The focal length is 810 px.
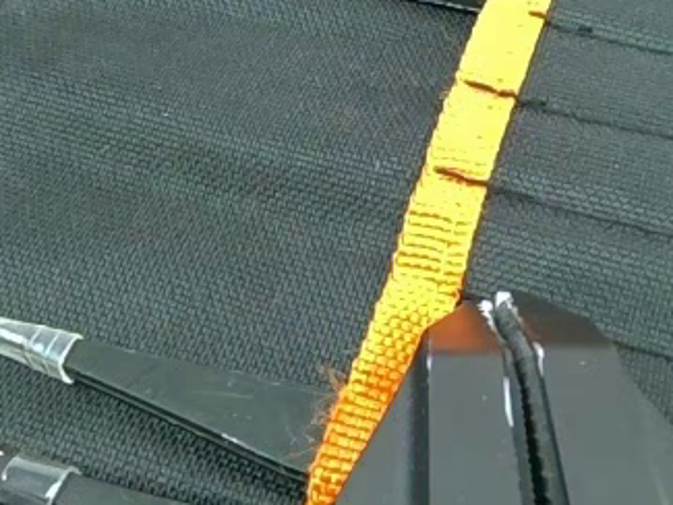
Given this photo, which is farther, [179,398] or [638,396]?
[179,398]

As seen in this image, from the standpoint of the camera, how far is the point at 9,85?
13.3 cm

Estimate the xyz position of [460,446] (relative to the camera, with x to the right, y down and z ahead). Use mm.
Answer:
(10, 16, 64)

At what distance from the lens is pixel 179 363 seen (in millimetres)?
105

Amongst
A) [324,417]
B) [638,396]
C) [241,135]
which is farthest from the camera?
[241,135]

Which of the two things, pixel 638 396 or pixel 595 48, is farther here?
pixel 595 48

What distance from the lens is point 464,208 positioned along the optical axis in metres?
0.11

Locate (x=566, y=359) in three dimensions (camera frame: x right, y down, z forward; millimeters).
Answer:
(22, 10, 75)

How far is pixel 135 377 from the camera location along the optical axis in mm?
103

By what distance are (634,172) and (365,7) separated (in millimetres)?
51

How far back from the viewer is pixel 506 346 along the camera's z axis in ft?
0.27

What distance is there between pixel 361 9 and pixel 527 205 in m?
0.04

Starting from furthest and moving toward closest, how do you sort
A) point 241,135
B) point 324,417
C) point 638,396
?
point 241,135, point 324,417, point 638,396

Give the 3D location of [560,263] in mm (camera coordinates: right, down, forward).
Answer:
(29, 2, 104)

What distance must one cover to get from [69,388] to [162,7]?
0.216 feet

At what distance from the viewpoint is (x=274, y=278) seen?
0.366 ft

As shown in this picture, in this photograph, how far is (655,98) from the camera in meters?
0.11

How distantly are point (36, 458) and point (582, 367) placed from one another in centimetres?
6.7

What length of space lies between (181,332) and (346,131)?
0.123 feet

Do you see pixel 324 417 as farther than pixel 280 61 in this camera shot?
No

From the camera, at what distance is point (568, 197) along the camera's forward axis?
0.11 m

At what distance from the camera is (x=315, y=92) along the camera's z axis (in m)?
0.12

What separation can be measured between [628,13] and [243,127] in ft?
0.20
